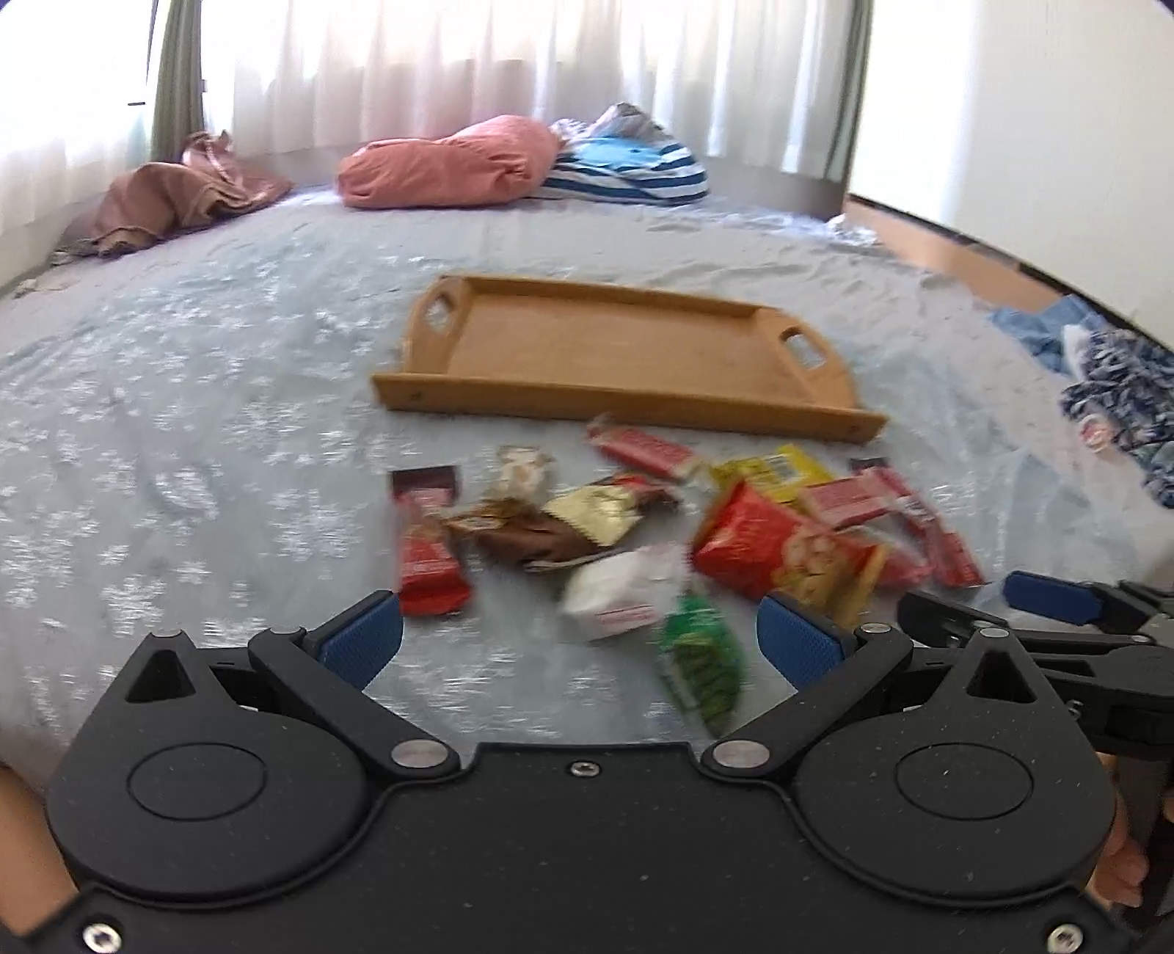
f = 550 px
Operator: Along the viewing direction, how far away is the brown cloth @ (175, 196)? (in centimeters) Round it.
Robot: 88 centimeters
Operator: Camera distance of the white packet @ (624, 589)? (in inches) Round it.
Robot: 8 inches
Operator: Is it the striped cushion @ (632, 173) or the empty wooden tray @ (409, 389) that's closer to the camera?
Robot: The empty wooden tray
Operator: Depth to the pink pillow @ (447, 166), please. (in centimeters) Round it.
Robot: 104 centimeters
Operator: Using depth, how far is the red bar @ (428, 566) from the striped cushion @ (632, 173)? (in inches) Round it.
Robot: 53 inches
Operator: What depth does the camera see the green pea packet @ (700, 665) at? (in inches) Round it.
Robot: 7 inches
